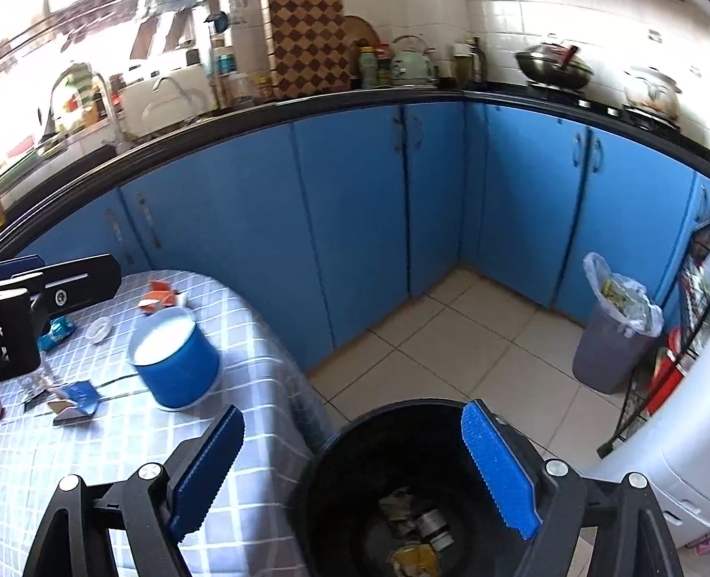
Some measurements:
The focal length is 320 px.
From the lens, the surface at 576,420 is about seventy-two centimetres away.
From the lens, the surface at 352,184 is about seventy-eight centimetres away.
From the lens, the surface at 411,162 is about eighty-eight centimetres away.
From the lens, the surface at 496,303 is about one hundred sixteen centimetres away.
